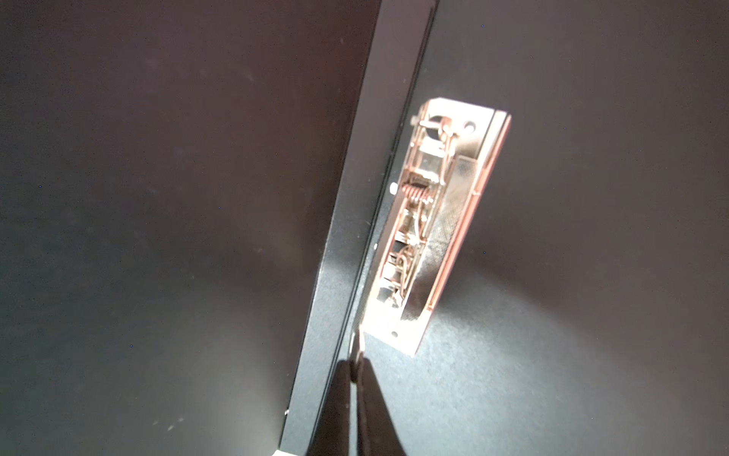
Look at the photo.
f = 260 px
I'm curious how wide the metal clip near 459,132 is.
I'd estimate 1.2 in.
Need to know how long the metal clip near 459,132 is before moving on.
Roughly 3.7 in.
